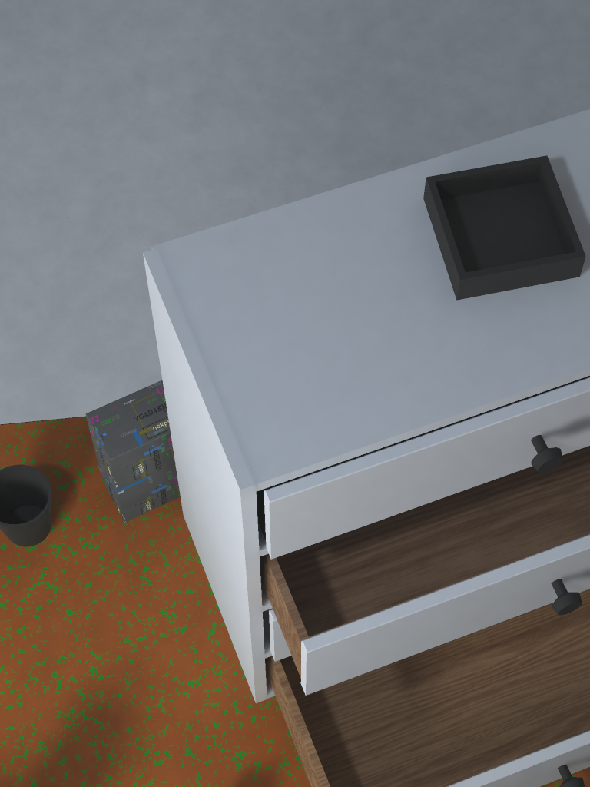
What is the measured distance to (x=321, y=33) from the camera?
322.1cm

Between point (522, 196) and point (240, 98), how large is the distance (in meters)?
1.887

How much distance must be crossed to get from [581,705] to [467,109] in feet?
5.735

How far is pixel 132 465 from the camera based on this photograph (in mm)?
1655

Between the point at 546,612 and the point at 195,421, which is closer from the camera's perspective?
the point at 195,421

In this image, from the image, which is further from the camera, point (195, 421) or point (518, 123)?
point (518, 123)

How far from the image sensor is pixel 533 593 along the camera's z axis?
4.501ft

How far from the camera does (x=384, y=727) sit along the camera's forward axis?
1625mm

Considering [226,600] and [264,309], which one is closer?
[264,309]

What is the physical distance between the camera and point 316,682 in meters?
1.351

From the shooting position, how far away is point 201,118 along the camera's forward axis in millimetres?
3107

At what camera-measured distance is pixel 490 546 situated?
1445 millimetres

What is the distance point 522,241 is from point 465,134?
1.836 metres

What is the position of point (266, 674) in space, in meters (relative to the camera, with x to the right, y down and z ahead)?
(-0.031, 0.309, 1.657)

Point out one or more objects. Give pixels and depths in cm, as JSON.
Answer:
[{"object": "box", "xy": [136, 451], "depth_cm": 163.3}, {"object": "tray", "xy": [503, 227], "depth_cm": 130.8}]

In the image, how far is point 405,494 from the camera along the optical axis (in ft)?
4.227

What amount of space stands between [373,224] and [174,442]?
15.07 inches

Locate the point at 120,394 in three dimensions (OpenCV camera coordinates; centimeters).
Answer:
(-32.3, 0.2, 278.6)
